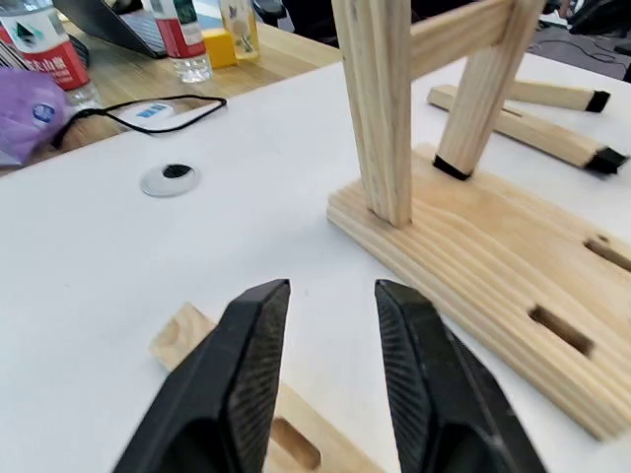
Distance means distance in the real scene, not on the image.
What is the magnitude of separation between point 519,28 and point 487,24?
28 millimetres

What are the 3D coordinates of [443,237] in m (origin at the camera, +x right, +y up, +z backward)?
(0.092, 0.018, -0.236)

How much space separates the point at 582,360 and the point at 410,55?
19.6cm

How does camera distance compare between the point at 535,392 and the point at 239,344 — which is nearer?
the point at 239,344

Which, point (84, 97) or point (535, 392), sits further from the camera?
point (84, 97)

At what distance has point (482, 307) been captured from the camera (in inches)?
7.70

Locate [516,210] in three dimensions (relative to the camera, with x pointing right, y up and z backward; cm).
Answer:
(16.2, 4.3, -25.6)

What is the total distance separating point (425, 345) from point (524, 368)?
0.16m

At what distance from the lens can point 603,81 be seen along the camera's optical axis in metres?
0.48

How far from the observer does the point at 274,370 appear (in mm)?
79

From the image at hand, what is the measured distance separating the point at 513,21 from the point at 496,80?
3.6 centimetres

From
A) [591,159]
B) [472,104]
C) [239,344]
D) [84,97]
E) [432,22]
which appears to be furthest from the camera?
[84,97]

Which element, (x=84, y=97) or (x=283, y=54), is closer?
(x=84, y=97)

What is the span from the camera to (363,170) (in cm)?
22.2

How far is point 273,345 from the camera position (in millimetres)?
79

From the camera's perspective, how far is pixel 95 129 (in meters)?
0.41

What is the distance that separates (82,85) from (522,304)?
60.1 cm

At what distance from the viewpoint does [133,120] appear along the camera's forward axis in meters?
0.41

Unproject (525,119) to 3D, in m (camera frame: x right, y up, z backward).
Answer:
(0.236, 0.167, -0.356)

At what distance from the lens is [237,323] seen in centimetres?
6.7

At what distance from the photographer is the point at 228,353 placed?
0.06 m

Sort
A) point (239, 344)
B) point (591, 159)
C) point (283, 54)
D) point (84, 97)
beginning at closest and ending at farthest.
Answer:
point (239, 344), point (591, 159), point (84, 97), point (283, 54)

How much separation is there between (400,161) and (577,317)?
151mm
